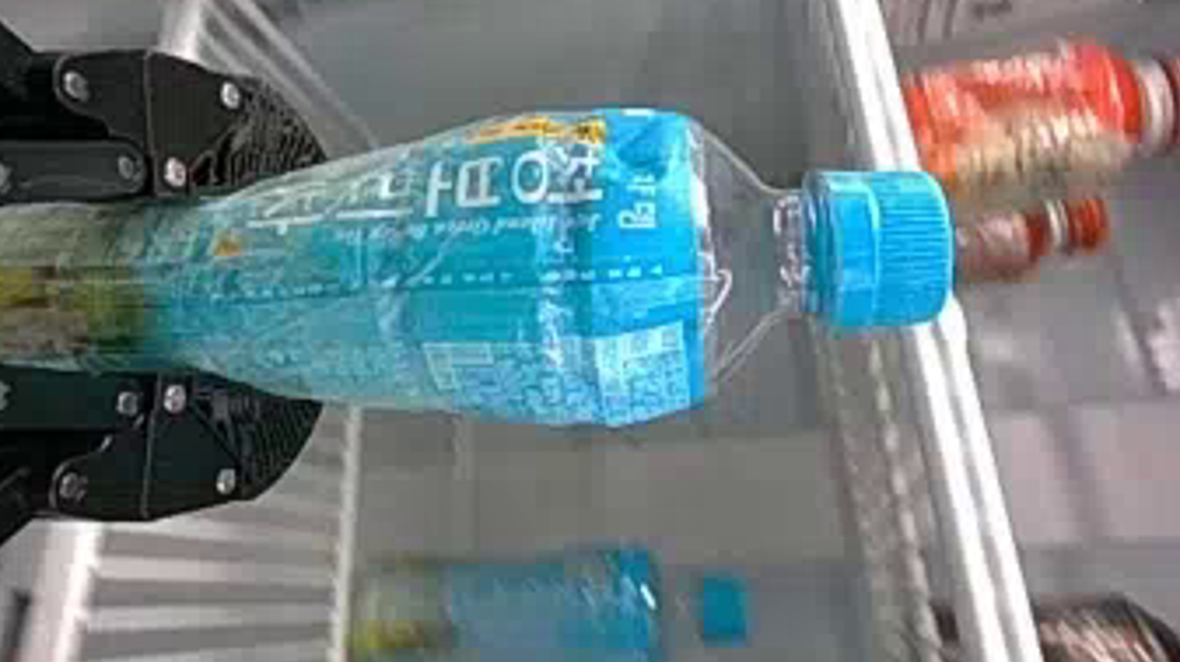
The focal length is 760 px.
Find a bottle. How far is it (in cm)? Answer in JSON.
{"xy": [537, 267], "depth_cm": 10.0}
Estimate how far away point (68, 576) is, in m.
0.25
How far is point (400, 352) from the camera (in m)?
0.11
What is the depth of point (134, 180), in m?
0.13
